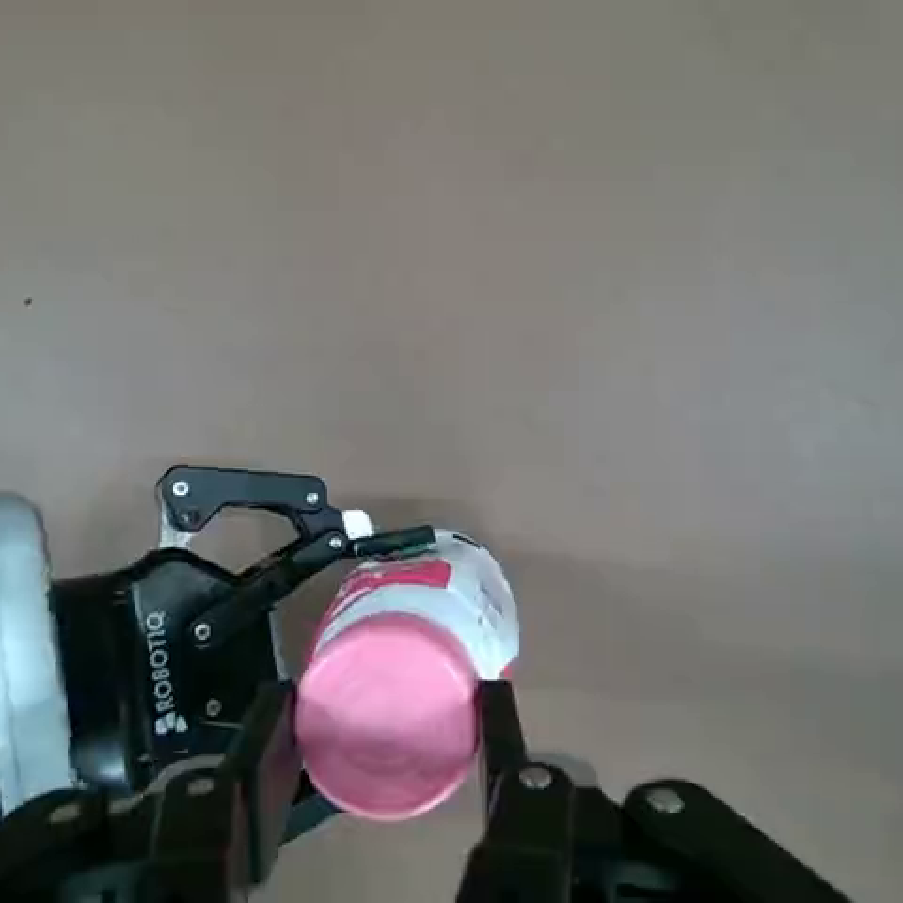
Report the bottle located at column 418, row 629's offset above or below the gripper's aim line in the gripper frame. up 2.0 cm
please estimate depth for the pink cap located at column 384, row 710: 14.5 cm
